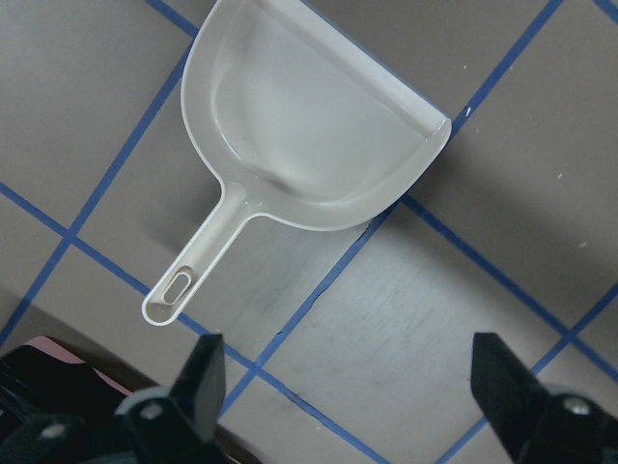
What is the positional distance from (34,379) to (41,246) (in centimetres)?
13.2

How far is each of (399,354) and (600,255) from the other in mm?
226

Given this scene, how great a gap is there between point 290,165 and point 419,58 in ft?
0.509

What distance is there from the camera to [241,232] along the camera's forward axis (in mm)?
456

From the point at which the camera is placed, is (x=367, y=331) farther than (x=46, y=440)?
Yes

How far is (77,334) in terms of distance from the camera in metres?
0.485

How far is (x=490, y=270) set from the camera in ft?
1.508

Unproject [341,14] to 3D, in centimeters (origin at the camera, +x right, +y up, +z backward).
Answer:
(2.2, 19.5, -40.8)

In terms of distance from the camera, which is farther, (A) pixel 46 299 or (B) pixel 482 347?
(A) pixel 46 299

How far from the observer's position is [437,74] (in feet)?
1.372

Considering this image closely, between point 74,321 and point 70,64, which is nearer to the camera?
point 70,64

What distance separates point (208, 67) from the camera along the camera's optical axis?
409 mm

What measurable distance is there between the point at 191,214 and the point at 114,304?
132 mm

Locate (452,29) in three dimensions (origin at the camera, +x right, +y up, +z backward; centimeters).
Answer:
(12.3, 18.3, -40.9)

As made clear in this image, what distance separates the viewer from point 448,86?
0.420 m

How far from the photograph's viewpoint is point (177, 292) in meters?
0.385

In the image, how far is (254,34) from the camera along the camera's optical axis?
16.10 inches

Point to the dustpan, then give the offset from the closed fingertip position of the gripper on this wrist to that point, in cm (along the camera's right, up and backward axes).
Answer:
[309, 127], offset (-1.9, 13.7, -26.8)
